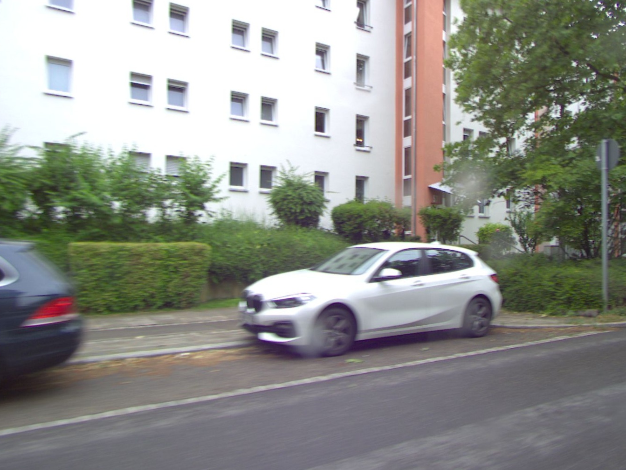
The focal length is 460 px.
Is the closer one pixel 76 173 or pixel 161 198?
pixel 76 173

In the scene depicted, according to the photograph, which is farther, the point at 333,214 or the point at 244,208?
the point at 244,208

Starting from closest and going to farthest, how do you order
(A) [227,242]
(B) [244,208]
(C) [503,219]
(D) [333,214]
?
1. (A) [227,242]
2. (D) [333,214]
3. (B) [244,208]
4. (C) [503,219]

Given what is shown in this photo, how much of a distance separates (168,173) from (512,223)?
14836 mm

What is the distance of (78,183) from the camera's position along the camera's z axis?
10.6 metres

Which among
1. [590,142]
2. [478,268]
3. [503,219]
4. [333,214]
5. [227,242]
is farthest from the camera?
[503,219]

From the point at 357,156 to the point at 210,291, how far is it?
10.5 metres

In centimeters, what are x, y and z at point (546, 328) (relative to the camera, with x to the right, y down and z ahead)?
(371, 143, 726)

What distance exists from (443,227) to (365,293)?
38.8ft

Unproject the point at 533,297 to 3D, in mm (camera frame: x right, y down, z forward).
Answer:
(4619, 1247, 9580)

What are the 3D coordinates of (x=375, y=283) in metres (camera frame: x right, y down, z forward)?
(0.86, 0.64, 6.29)

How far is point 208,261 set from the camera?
1214cm

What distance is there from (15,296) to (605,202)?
10.4m

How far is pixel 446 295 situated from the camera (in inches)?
272

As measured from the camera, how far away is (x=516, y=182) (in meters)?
11.4

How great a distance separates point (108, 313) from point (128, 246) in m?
1.50

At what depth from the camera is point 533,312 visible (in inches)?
344

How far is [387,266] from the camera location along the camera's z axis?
7.47m

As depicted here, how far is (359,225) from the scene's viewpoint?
1500cm

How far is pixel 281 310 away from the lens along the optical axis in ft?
18.8

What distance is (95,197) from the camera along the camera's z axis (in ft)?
34.8

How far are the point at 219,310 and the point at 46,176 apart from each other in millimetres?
5259

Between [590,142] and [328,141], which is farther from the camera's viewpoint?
[328,141]
